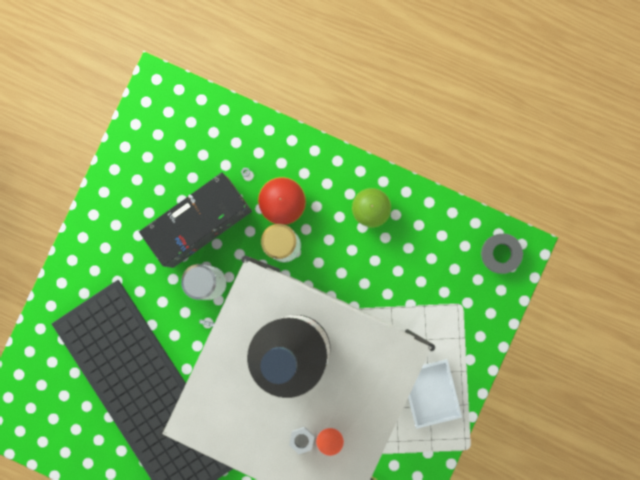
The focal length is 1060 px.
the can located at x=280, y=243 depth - 1.59 m
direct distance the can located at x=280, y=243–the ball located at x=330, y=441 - 0.49 m
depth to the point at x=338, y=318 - 1.19 m
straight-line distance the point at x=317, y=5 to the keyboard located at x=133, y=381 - 1.15 m
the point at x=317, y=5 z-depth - 2.49 m
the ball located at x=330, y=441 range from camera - 1.15 m
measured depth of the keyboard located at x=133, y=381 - 1.70 m
